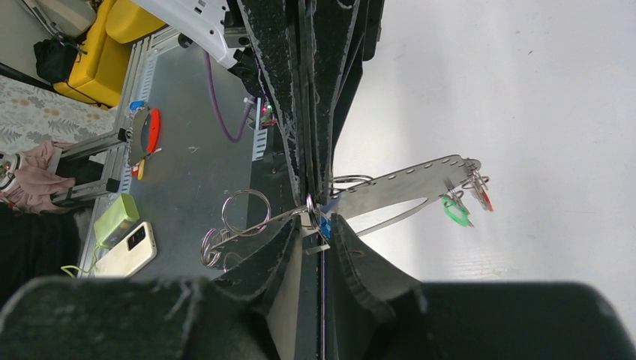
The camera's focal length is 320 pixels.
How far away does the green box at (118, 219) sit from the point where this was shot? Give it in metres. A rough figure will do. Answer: 0.64 metres.
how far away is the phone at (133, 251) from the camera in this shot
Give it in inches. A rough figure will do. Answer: 24 inches.
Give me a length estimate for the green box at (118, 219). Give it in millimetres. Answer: 112 millimetres.
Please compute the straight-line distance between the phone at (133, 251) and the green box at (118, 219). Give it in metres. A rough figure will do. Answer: 0.08 metres.
